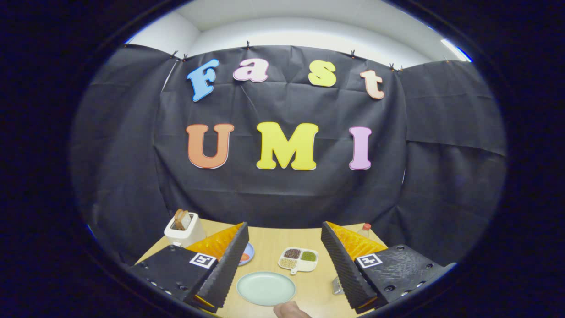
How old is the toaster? Can't tell from the photo.
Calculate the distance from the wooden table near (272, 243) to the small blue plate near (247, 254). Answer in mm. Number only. 158
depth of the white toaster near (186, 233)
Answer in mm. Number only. 372
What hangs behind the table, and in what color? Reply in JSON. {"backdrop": "curtain or cloth", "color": "black"}
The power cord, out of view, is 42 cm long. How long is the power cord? The power cord is 42 cm long.
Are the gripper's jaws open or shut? Open.
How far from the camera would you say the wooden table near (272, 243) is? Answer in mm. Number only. 607
